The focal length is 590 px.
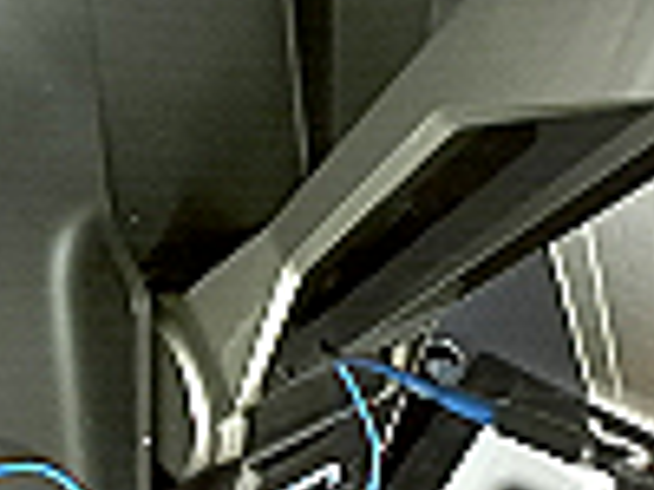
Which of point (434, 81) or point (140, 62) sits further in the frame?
point (140, 62)

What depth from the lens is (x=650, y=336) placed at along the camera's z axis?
1640 millimetres

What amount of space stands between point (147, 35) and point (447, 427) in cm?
90.1

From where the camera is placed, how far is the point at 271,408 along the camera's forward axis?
0.362m

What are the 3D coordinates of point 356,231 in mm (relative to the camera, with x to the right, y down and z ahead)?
(14, -6, 274)

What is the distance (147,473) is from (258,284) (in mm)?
161

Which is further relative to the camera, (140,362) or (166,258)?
(166,258)

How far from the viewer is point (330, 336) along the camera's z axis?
294 millimetres

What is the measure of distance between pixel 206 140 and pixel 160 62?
2.41 inches

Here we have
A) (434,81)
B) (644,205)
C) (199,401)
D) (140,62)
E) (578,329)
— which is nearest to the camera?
(434,81)

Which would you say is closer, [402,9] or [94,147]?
[94,147]

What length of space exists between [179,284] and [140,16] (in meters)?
0.183

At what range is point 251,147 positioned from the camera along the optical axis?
456 mm

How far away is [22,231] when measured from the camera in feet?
1.062

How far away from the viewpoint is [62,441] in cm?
35.6

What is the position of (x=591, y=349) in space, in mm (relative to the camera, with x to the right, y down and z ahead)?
(864, 343, 1930)

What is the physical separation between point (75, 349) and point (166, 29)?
22.4cm

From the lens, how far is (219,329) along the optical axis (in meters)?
0.326

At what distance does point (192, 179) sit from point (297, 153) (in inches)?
4.01

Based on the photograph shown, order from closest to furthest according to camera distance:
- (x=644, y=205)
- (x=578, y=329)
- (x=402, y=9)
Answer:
(x=402, y=9) < (x=644, y=205) < (x=578, y=329)

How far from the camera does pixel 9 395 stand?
0.331 meters

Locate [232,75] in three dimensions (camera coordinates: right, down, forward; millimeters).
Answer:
(-71, -127, 441)

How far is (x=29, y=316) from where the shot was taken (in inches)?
13.08
